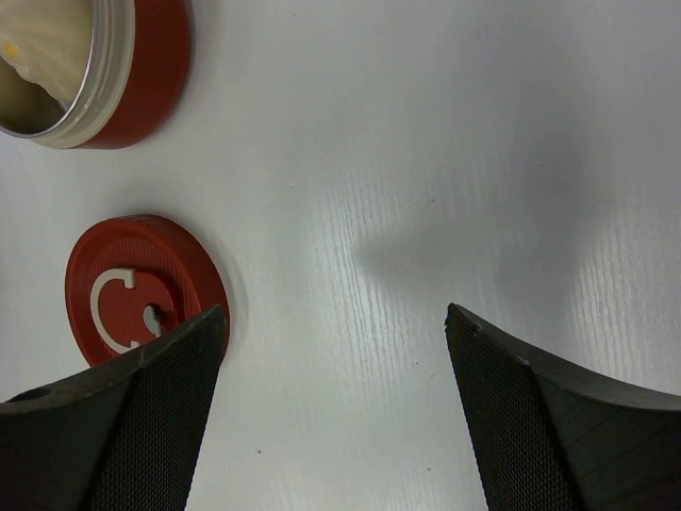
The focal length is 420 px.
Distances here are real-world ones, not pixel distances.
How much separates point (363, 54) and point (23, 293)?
0.309 meters

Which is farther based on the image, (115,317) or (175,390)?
(115,317)

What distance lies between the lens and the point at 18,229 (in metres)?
0.304

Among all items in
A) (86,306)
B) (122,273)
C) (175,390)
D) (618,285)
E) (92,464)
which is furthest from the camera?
(86,306)

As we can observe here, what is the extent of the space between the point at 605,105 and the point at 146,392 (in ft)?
0.567

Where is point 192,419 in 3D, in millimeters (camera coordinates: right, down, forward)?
(-41, 45, 115)

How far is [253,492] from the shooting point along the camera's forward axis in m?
0.255

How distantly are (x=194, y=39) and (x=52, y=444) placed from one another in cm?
21.2

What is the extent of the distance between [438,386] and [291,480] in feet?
0.369

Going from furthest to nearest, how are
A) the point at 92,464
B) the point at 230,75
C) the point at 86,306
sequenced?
the point at 86,306, the point at 230,75, the point at 92,464

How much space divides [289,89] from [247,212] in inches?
2.58

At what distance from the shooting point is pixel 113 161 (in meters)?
0.254

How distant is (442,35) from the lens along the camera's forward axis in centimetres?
16.7

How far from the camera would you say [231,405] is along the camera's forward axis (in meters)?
0.250

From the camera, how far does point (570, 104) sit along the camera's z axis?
0.154 metres

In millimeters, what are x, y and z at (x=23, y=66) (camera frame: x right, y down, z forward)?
(-134, -81, 175)

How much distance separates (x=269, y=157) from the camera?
0.209 m

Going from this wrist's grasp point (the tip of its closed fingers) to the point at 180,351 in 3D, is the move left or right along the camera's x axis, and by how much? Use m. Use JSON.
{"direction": "left", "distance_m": 0.039}

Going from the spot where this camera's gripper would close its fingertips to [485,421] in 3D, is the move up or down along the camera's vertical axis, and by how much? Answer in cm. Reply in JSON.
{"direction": "down", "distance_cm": 2.2}

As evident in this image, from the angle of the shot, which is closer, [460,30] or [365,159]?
[460,30]

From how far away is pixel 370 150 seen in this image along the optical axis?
18.8cm

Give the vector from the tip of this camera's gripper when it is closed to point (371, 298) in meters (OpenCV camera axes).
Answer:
(0.018, -0.001, 0.051)

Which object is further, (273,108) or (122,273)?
(122,273)

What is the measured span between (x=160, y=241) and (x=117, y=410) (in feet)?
0.530

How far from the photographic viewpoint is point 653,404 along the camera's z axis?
0.204ft

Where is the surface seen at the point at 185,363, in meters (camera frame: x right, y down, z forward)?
(-0.041, 0.028, 0.110)

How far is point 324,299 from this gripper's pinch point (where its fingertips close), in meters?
0.062
